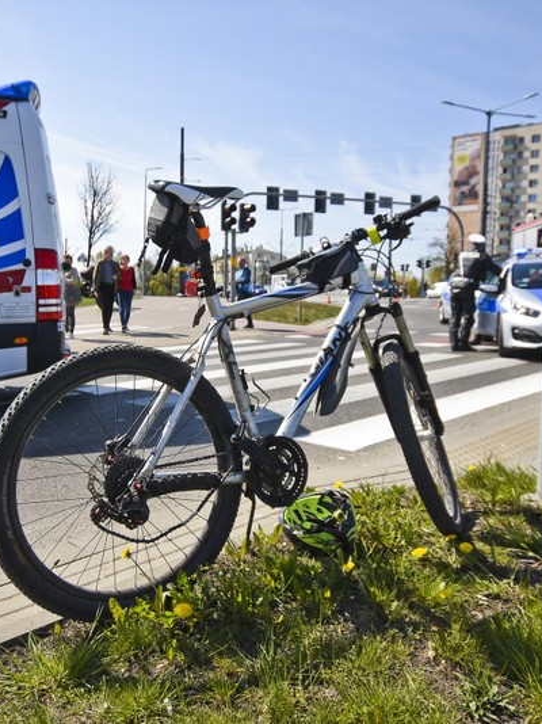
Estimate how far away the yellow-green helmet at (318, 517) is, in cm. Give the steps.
Endpoints: (280, 521), (356, 521)
Physical size ≈ 30.0 cm
Apparent size = 356 − 280 = 76 px
Focal length ≈ 750 px
Depth = focal length × physical size / apparent size = 750 × 30.0 / 76 = 296.1 cm
